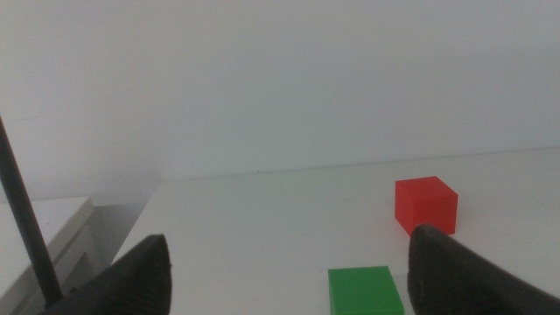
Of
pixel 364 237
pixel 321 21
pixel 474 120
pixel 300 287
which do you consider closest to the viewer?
pixel 300 287

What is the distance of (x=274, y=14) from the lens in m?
0.579

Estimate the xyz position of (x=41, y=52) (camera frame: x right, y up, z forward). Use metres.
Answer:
(-0.365, 0.162, 0.598)

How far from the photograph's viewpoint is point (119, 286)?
8.6cm

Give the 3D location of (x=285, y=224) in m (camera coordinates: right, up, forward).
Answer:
(0.002, -0.084, 0.512)

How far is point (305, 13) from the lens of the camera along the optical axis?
22.79 inches

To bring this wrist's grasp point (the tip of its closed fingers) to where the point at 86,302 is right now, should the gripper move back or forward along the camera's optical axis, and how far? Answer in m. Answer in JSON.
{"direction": "back", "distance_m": 0.040}

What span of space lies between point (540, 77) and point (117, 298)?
69.2cm

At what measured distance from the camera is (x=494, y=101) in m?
0.622

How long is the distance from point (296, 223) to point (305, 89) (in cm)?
22.1

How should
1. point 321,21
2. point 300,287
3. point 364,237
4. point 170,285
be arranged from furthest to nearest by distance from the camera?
point 321,21, point 364,237, point 300,287, point 170,285

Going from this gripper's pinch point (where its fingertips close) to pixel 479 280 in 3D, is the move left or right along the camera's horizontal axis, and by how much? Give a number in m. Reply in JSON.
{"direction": "right", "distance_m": 0.037}

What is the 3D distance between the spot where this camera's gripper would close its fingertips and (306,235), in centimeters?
37.0

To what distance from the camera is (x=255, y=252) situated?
46.2 cm

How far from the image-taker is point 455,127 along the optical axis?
63.9 cm

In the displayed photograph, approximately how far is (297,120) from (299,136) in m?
0.027

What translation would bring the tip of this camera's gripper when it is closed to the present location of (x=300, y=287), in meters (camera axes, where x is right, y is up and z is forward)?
(0.013, -0.100, 0.278)

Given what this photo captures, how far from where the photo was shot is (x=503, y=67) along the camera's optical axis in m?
0.603

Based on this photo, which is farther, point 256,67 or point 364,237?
point 256,67

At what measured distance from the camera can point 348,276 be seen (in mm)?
328

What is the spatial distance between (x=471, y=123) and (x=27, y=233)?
62.5 cm

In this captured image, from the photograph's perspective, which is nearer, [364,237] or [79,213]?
[364,237]

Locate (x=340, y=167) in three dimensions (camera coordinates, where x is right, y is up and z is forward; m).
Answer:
(0.095, -0.014, 0.666)

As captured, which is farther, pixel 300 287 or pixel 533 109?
pixel 533 109

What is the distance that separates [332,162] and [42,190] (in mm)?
502

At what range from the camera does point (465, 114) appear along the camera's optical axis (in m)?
0.631

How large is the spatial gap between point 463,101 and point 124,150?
21.67 inches
